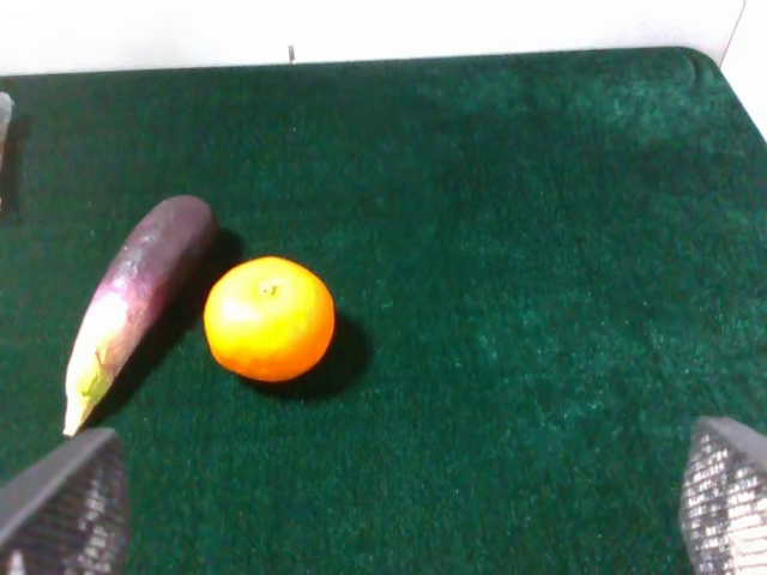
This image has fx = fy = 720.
The span of the orange from edge to edge is 75 millimetres.
The width across the eggplant works out to 40 millimetres.
The longest visible dimension of the eggplant is 145 millimetres.
